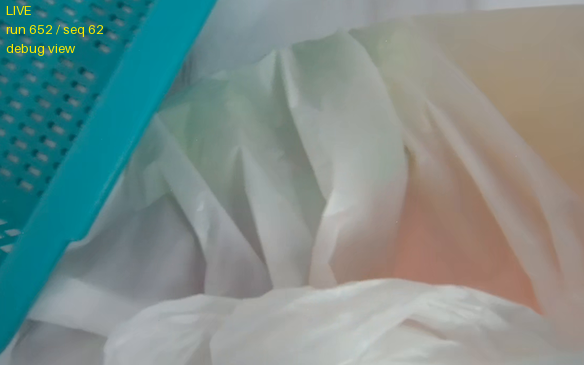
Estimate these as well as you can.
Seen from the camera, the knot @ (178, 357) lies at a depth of 8.5 cm.
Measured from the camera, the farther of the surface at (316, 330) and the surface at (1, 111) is the surface at (1, 111).
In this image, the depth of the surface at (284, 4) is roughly 22.7 cm.
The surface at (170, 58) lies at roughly 10.7 cm from the camera.
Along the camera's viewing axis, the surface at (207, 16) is 11.2 cm out.
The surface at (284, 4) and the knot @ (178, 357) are 20.3 cm apart.
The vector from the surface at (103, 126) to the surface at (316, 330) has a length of 8.1 cm.
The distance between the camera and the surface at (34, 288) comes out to 9.3 cm.
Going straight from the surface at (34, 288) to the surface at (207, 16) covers 9.3 cm.
